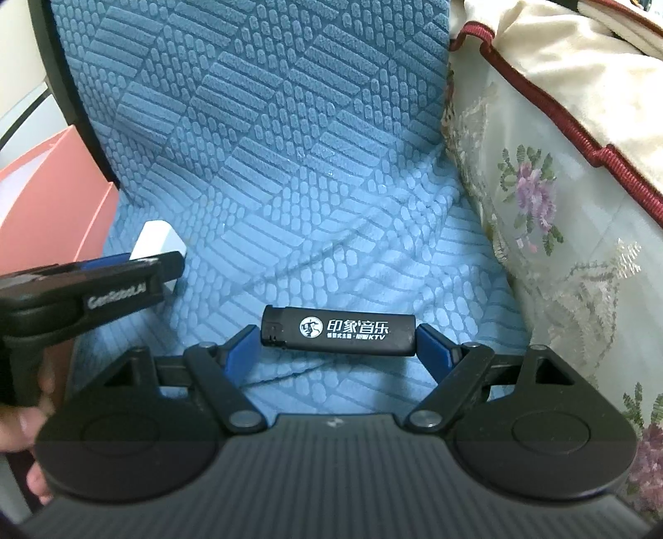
**Estimate the camera's range to the point at 421,293. Use mm. A rough figure will do.**
215

**is the point at 489,211 closer than 500mm to the camera
(Y/N)**
Y

**What's the straight distance from the point at 304,6 over to the point at 338,362, in mm? A rough figure will do.**
278

**Of the point at 104,275 and the point at 88,207, which is a longer way from the camera?**
point at 88,207

**The point at 338,362 — depth, in mm? A rough figure will do.**
186

**Which one is less deep in the scene, the point at 555,128 or the point at 304,6?**
point at 555,128

**Please give distance of the point at 489,211 from the point at 421,293. Use mm. A rough figure will do.**
103

